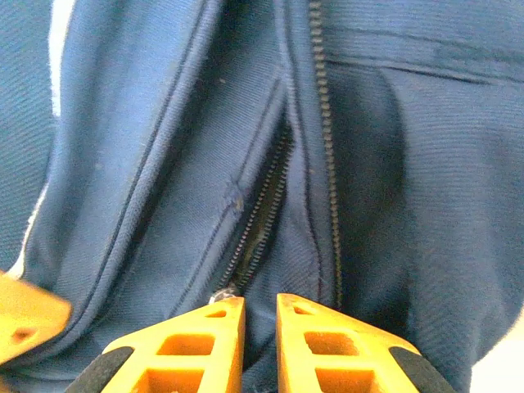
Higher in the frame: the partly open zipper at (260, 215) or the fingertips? the partly open zipper at (260, 215)
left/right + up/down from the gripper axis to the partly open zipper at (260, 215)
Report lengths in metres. left by 0.002 / up by 0.026
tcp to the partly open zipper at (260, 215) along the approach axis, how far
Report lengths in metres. 0.014
